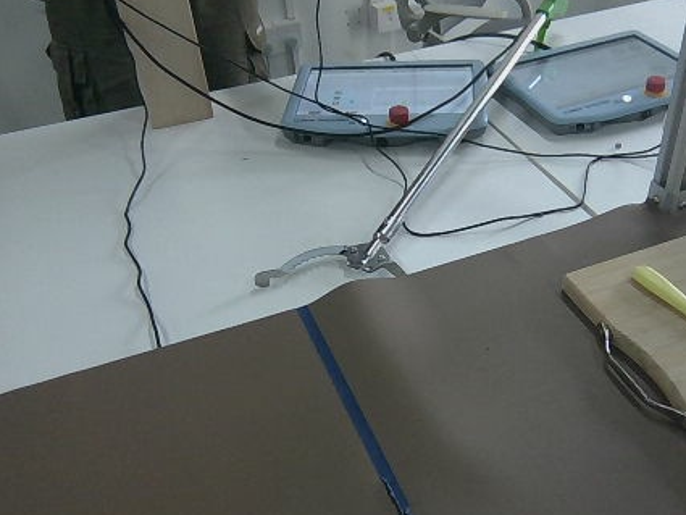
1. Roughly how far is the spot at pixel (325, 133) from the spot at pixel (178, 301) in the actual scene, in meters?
roughly 0.350 meters
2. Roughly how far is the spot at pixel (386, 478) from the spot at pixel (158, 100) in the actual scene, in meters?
roughly 0.793 meters
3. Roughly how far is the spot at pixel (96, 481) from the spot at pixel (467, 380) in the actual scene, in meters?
roughly 0.273 meters
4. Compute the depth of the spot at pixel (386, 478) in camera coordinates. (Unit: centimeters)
roughly 50.5 centimeters
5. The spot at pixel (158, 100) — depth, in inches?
roughly 44.7 inches
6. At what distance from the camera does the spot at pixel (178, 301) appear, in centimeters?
roughly 84.0 centimeters
